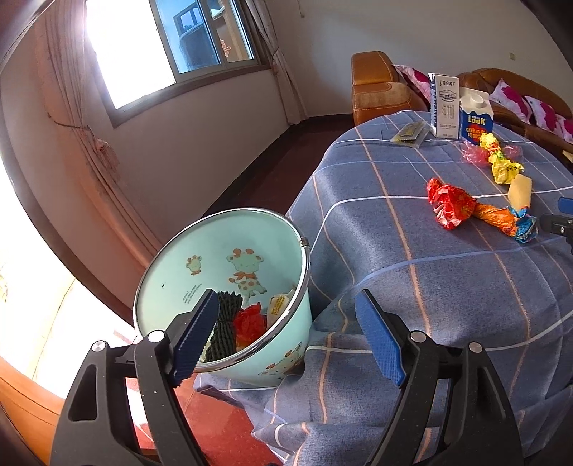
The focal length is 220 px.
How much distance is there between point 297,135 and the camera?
7.817 feet

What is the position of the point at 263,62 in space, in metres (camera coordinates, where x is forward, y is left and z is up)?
(1.813, 0.251, 1.834)

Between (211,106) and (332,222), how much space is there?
4.859 ft

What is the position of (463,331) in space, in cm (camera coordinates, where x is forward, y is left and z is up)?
(10.3, -12.0, -6.5)

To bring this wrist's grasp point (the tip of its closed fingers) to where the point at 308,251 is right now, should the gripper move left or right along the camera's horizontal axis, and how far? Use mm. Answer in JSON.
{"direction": "right", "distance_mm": 21}

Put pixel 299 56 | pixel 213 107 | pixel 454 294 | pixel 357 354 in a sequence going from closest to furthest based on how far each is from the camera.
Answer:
pixel 454 294 → pixel 357 354 → pixel 213 107 → pixel 299 56

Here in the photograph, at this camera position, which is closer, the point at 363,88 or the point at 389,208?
the point at 389,208

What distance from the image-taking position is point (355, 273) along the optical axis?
0.221 meters

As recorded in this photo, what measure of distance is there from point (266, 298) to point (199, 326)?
33.8cm

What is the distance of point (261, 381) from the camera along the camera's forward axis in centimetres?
24.4

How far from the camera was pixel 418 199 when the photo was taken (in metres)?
0.208

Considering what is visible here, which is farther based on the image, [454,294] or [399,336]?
[454,294]

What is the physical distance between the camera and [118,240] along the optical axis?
783 millimetres

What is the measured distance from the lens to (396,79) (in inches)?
37.82

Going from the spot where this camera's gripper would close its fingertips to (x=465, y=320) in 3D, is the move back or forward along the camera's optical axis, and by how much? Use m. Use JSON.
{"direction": "back", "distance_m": 0.025}

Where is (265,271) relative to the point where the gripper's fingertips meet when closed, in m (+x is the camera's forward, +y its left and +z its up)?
(0.233, 0.035, -0.024)

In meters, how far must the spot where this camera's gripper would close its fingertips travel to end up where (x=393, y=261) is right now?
0.092

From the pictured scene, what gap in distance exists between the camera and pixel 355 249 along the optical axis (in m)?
0.203

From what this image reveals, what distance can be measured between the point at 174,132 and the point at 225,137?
0.471 m

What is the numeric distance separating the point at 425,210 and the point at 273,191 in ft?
4.665

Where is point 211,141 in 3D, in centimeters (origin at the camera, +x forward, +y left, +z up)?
(134.0, 50.9, 63.7)

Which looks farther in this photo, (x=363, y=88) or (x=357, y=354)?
(x=363, y=88)

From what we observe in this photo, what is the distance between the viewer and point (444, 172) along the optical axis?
0.240 metres

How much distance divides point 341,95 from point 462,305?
2702 mm

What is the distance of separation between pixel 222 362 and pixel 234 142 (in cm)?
166.0

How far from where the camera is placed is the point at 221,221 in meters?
0.308

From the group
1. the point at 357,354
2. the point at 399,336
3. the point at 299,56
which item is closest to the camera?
the point at 399,336
